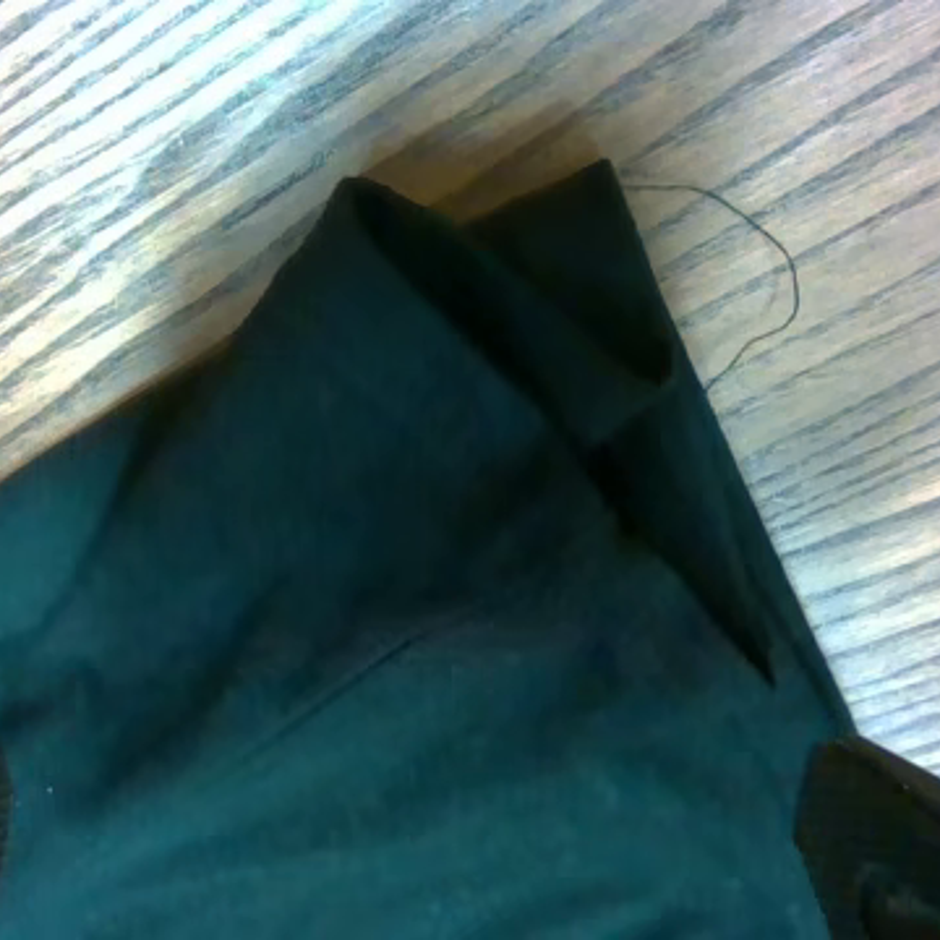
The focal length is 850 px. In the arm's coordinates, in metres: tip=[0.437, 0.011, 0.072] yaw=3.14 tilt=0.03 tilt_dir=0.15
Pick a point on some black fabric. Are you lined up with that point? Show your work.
Black fabric: pixel (361, 627)
Spot straight below the gripper: (416, 503)
Gap right in the image ≈ -0.011 m
Gap up in the image ≈ -0.030 m
Image right, in the arm's axes = (cos(yaw), sin(yaw)) = (cos(3.14), sin(3.14)) = (-1.000, 0.002)
Image up, in the arm's axes = (-sin(yaw), cos(yaw)) = (-0.002, -1.000)
Move = gap right · image right + gap up · image up = -0.011 · (-1.000, 0.002) + (-0.030) · (-0.002, -1.000) = (0.011, 0.030) m
Target = tip + move = (0.437, 0.011) + (0.011, 0.030) = (0.448, 0.041) m
Distance to move = √(0.011² + 0.030²) = 0.032 m
Lined up (within 0.02 m)? 0.032 ≥ 0.02, so no
